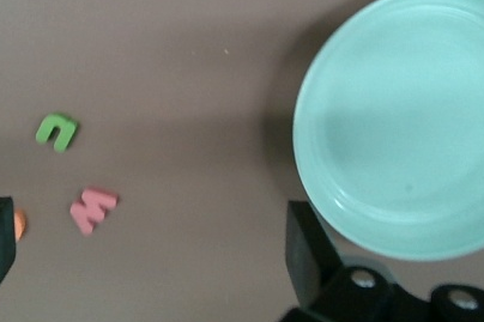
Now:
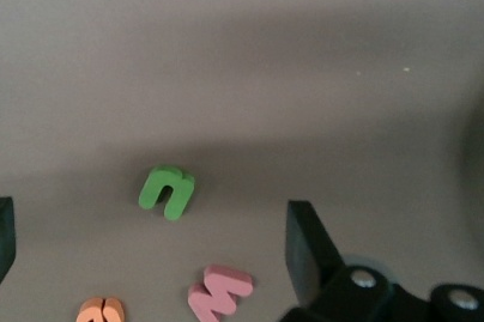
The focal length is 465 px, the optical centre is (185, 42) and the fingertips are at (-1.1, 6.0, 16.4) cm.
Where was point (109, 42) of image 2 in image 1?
[19, 24]
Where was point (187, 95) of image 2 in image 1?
[73, 63]
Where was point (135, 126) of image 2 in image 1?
[36, 84]
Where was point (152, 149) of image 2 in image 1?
[47, 99]
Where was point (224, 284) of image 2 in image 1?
[96, 200]
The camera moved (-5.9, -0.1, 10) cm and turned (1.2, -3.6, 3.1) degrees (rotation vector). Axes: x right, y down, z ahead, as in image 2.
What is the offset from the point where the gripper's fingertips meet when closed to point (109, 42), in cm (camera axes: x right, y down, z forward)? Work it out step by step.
Same point in image 1: (19, 24)
Lens distortion: small
Corrected for the turn = (19, 24) rotated by (-1.2, 3.6, -3.1) degrees = (51, 42)
Parallax in x = 51 - 109 = -58 px
Pixels from centre = 51 - 185 = -134 px
Depth = (focal length · move right - pixels from centre · move ahead) / parallax = (465 · (-5.9) - (-134) · 10) / (-58) = (-2743.5 - (-1340)) / (-58) = -1403.5 / (-58) = 24.2 cm
Right of the camera = (x - centre x) · depth / focal length = (109 - 185) · 24.2 / 465 = -4.0 cm
Down from the camera = (y - centre y) · depth / focal length = (42 - 42) · 24.2 / 465 = 0.0 cm
Offset = (right, down, depth) - fingertips = (-4.0, 0.0, 24.2) - (-1.1, 6.0, 16.4) = (-2.9, -6.0, 7.8) cm
If I closed now, would that point be between the fingertips? no
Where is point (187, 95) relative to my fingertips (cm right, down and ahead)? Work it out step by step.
Same point in image 1: (73, 63)
Lens distortion: small
Corrected for the turn = (73, 63) rotated by (-1.2, 3.6, -3.1) degrees = (105, 78)
Parallax in x = 105 - 187 = -82 px
Pixels from centre = 105 - 185 = -80 px
Depth = (focal length · move right - pixels from centre · move ahead) / parallax = (465 · (-5.9) - (-80) · 10) / (-82) = (-2743.5 - (-800)) / (-82) = -1943.5 / (-82) = 23.7 cm
Right of the camera = (x - centre x) · depth / focal length = (187 - 185) · 23.7 / 465 = 0.1 cm
Down from the camera = (y - centre y) · depth / focal length = (95 - 42) · 23.7 / 465 = 2.7 cm
Offset = (right, down, depth) - fingertips = (0.1, 2.7, 23.7) - (-1.1, 6.0, 16.4) = (1.2, -3.3, 7.3) cm
If I closed now, would that point be between the fingertips? no
